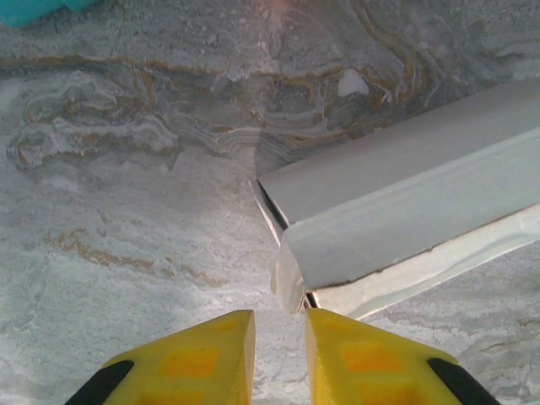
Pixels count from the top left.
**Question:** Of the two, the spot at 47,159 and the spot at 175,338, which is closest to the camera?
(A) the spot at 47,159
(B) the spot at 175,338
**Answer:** (B) the spot at 175,338

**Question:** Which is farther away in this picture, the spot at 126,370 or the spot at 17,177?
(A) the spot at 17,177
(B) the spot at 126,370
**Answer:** (A) the spot at 17,177

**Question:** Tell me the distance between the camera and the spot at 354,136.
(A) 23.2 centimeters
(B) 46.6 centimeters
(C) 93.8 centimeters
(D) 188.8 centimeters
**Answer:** (A) 23.2 centimeters

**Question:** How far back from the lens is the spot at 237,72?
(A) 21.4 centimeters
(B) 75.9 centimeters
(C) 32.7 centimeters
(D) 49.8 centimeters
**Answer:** (A) 21.4 centimeters

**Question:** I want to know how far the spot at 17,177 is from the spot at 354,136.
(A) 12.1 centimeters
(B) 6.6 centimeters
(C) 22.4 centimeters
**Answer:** (C) 22.4 centimeters

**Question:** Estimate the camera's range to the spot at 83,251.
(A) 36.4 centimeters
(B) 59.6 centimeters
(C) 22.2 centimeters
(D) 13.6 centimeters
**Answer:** (C) 22.2 centimeters

